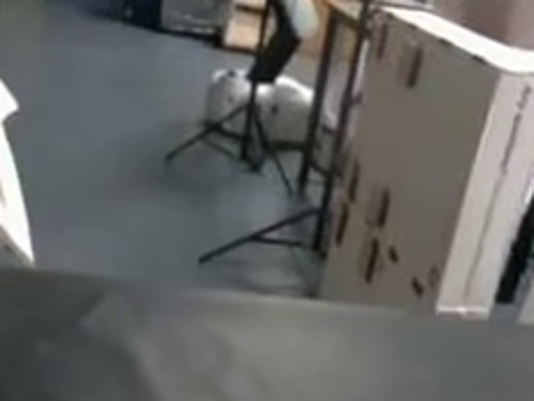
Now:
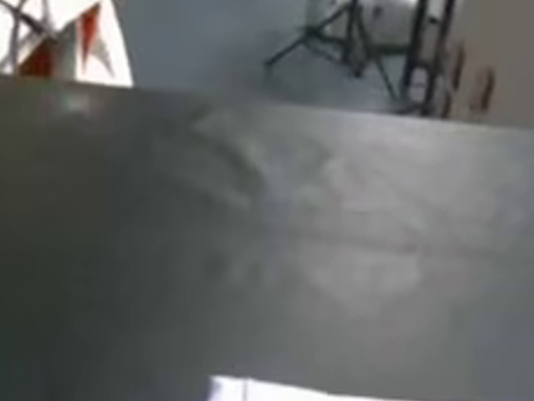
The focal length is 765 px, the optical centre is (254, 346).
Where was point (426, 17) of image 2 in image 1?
[321, 118]
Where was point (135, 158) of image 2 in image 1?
[14, 371]
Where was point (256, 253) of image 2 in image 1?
out of view
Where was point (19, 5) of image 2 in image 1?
out of view
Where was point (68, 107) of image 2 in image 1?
out of view
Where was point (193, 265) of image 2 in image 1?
out of view
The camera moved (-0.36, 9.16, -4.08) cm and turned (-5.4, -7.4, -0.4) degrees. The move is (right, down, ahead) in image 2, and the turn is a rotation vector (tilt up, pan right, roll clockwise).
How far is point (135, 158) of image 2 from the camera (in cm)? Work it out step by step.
In image 1: (14, 371)
Lens distortion: small
With the camera's turn undone = (14, 371) rotated by (5.4, 7.4, 0.4) degrees = (119, 298)
Parallax in y = 298 − 158 = 140 px
Pixels from centre = 298 − 346 = -48 px
Depth = (focal length × move down − pixels from centre × move ahead) / parallax = (765 × 9.16 − (-48) × (-4.08)) / 140 = (7007.4 − 195.84) / 140 = 6811.56 / 140 = 48.7 cm
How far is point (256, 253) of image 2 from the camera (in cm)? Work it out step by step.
In image 1: out of view, so can't triangulate
Depth by eye ≈ 40.8 cm
